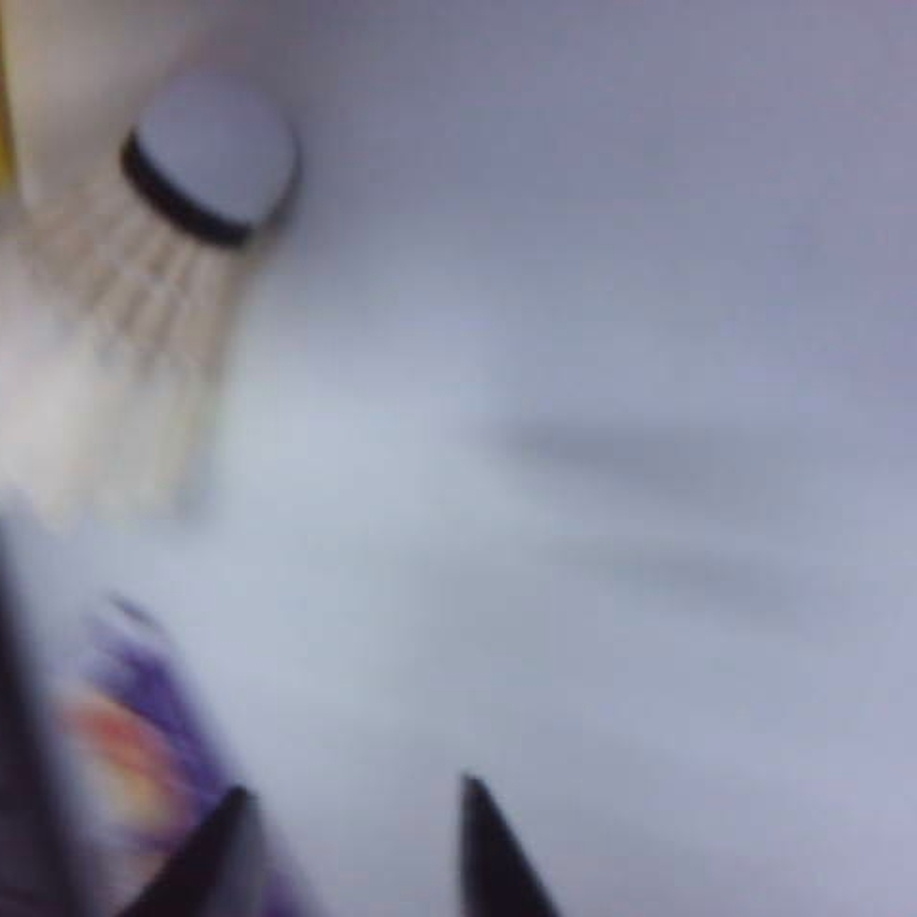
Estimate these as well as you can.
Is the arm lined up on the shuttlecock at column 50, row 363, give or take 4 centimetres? Nope.
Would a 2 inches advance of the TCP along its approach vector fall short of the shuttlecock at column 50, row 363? Yep.
